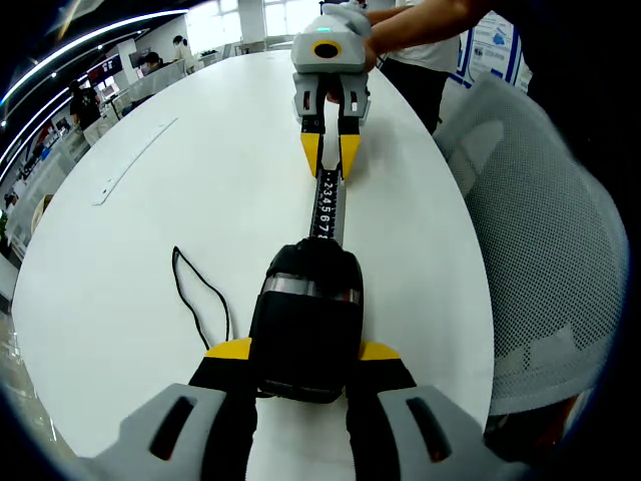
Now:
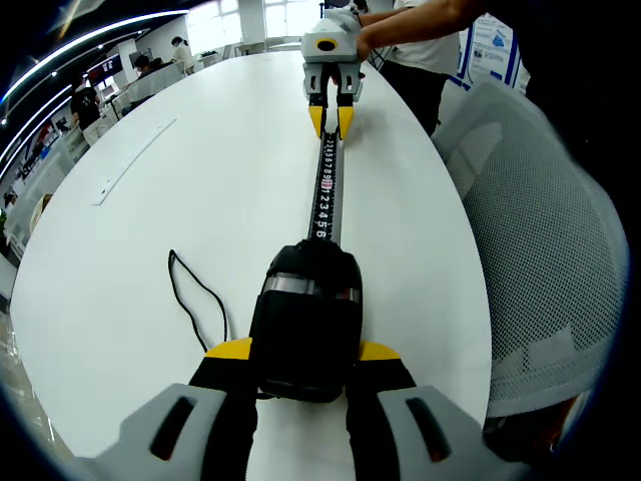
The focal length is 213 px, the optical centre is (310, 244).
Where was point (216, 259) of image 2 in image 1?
[217, 258]
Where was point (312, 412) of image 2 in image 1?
[313, 411]
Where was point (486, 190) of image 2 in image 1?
[488, 189]
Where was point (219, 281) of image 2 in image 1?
[220, 280]
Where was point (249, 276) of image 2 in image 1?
[251, 272]
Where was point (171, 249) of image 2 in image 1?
[175, 246]
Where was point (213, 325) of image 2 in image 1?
[216, 322]
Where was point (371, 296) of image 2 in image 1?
[372, 296]
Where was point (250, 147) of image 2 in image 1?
[251, 146]
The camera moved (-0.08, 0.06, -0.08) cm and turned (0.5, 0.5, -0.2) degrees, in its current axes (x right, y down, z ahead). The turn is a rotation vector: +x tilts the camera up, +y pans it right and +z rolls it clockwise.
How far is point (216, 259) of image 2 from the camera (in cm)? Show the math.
In image 1: (217, 258)
Lens distortion: too large to triangulate
Depth by eye ~ 18.2 cm
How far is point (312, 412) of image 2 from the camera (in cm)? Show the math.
In image 1: (313, 411)
Lens distortion: too large to triangulate
Depth by eye ~ 11.6 cm
